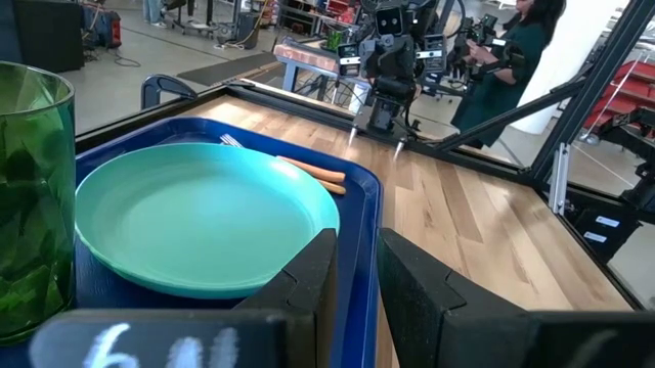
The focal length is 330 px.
Operator: How much do I need to move up or down, in my own frame, to center the gripper on the green cup at (37, 118)?
Robot: To line the gripper up with the green cup at (37, 118) in its own frame, it must move 3.2cm up.
Operator: how much distance between gripper fingers and the plate at (201, 213)
Robot: The separation between the fingertips and the plate at (201, 213) measures 29.2cm.
Operator: Along the approach axis only, how far from the fingertips to the green cup at (37, 118)?
Robot: In the gripper's forward direction, the gap from the tips to the green cup at (37, 118) measures 6.6cm.
Operator: side-to-side offset of the green cup at (37, 118) from fingertips
Robot: Relative to the jaws, the side-to-side position of the green cup at (37, 118) is 15.4cm to the left.
